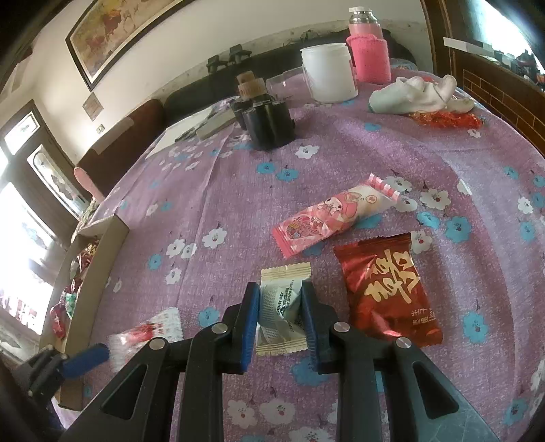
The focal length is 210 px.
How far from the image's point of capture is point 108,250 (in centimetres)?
22.3

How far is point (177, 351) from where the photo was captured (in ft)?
0.219

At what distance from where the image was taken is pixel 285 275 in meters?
0.127

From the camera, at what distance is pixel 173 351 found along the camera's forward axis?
66 millimetres

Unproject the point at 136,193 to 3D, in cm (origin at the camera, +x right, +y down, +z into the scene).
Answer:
(-27.7, -7.9, 33.8)

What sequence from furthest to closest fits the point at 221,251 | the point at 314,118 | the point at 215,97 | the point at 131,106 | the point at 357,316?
the point at 131,106 → the point at 215,97 → the point at 314,118 → the point at 221,251 → the point at 357,316

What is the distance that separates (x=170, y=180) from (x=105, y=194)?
1215 millimetres

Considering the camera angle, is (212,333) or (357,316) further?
(357,316)

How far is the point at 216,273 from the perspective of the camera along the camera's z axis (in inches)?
6.42

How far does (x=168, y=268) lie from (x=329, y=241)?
152 mm

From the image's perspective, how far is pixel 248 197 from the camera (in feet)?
0.678

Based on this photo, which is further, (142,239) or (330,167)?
(142,239)

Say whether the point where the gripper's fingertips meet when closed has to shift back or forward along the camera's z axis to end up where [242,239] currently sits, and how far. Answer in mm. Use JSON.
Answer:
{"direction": "forward", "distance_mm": 47}

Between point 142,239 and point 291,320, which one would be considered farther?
point 142,239

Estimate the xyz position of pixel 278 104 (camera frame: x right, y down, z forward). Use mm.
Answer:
(1, -151, 212)

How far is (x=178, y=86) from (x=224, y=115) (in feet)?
4.971

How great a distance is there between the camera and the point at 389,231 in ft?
0.442

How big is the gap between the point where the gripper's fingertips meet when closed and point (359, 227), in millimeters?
74

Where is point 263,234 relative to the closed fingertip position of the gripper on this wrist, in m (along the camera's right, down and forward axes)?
(-0.013, -0.036, 0.043)

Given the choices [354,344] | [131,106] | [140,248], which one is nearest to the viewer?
[354,344]

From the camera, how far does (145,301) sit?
0.557ft

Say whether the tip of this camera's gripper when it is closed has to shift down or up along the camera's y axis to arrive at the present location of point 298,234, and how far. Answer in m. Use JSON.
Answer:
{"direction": "up", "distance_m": 0.036}

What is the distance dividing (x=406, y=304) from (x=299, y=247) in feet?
0.231

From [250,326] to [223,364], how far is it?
24mm

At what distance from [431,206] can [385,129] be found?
0.107 metres

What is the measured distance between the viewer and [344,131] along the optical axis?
0.703 ft

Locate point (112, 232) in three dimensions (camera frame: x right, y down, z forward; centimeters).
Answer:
(-23.8, -0.3, 23.3)
